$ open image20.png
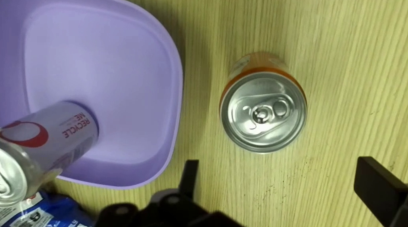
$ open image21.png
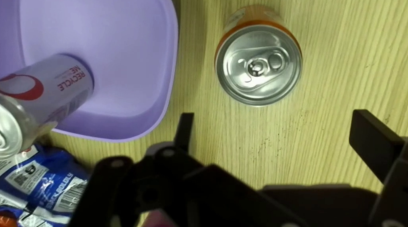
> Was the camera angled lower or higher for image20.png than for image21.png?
higher
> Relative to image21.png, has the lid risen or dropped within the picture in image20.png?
dropped
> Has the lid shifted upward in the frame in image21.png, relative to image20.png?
yes
